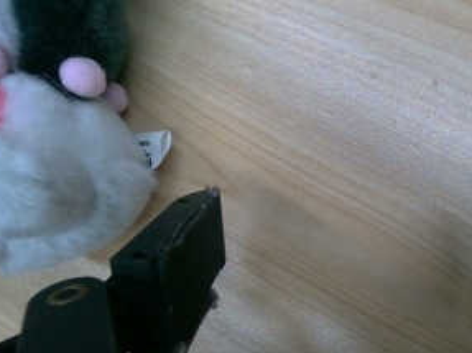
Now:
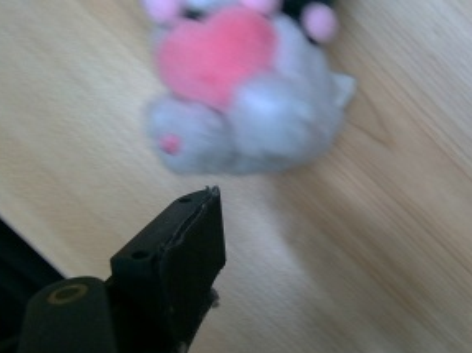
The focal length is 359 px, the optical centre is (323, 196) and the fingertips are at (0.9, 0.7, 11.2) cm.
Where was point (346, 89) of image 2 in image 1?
[160, 144]
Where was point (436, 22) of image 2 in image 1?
[246, 56]
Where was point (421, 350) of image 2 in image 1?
out of view
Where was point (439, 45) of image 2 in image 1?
[256, 77]
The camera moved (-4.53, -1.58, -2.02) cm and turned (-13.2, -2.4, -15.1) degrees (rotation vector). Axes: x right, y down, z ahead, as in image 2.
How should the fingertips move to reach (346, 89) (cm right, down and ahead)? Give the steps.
Match in image 1: (160, 144)
Lens distortion: small
Corrected for the turn = (160, 144) rotated by (13.2, 2.4, 15.1) degrees = (197, 15)
Disparity in x = 197 − 346 = -149 px
Pixels from centre = 197 − 323 = -126 px
Depth = (focal length × move right − pixels from centre × move ahead) ÷ disparity = (359 × (-4.53) − (-126) × (-2.02)) ÷ (-149) = (-1626.27 − 254.52) ÷ (-149) = -1880.79 ÷ (-149) = 12.6 cm
Right of the camera = (x − centre x) × depth ÷ focal length = (346 − 323) × 12.6 ÷ 359 = 0.8 cm
Down from the camera = (y − centre y) × depth ÷ focal length = (89 − 196) × 12.6 ÷ 359 = -3.8 cm
From the fingertips = (right, down, depth) − fingertips = (0.8, -3.8, 12.6) − (0.9, 0.7, 11.2) = (-0.1, -4.5, 1.4) cm
Between the fingers? no
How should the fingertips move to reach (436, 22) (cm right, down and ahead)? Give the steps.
Match in image 1: (246, 56)
Lens distortion: small
Corrected for the turn = (246, 56) rotated by (13.2, 2.4, 15.1) degrees = (308, -65)
Disparity in x = 308 − 436 = -128 px
Pixels from centre = 308 − 323 = -15 px
Depth = (focal length × move right − pixels from centre × move ahead) ÷ disparity = (359 × (-4.53) − (-15) × (-2.02)) ÷ (-128) = (-1626.27 − 30.3) ÷ (-128) = -1656.57 ÷ (-128) = 12.9 cm
Right of the camera = (x − centre x) × depth ÷ focal length = (436 − 323) × 12.9 ÷ 359 = 4.1 cm
Down from the camera = (y − centre y) × depth ÷ focal length = (22 − 196) × 12.9 ÷ 359 = -6.3 cm
From the fingertips = (right, down, depth) − fingertips = (4.1, -6.3, 12.9) − (0.9, 0.7, 11.2) = (3.2, -7.0, 1.7) cm
Between the fingers? no
